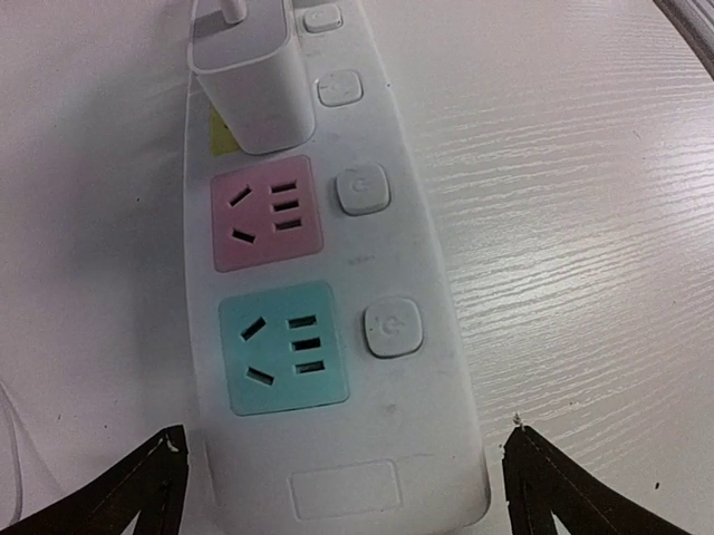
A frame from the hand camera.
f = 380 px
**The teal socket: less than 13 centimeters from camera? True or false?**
True

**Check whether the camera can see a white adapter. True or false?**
True

